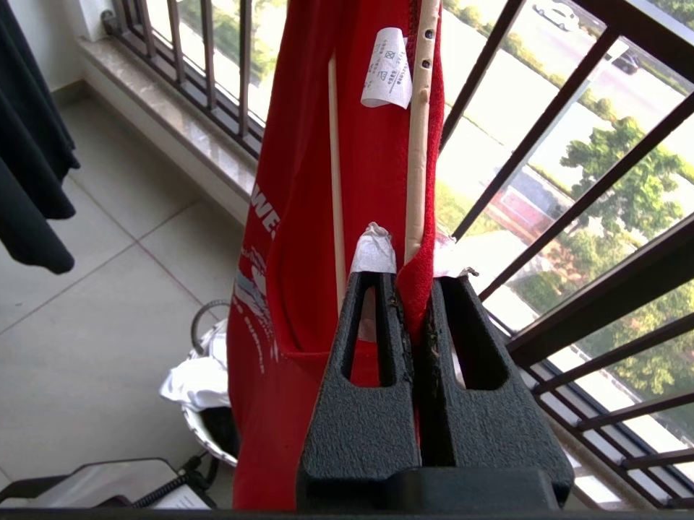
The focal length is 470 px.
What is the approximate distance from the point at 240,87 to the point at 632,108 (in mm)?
946

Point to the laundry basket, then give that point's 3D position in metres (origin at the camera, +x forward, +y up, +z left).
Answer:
[207, 412], at (0.997, -0.325, 0.295)

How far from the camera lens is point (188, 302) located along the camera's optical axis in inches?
54.02

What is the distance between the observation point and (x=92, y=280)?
53.83 inches

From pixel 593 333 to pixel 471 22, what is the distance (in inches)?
24.79

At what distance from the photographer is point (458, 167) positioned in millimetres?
949

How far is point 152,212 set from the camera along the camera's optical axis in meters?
1.499

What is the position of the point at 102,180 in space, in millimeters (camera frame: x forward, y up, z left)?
(1531, 255, 790)

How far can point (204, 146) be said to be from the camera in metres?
1.335

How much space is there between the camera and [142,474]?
3.083 ft

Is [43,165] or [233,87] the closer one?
[43,165]

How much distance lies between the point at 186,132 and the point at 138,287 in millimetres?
471

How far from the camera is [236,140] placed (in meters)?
1.337

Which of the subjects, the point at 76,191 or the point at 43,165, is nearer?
the point at 43,165

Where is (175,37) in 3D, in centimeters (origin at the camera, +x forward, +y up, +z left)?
(133.1, 62.8, 48.4)

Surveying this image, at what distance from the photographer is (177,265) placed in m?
1.423

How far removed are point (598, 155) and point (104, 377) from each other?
125.4 cm
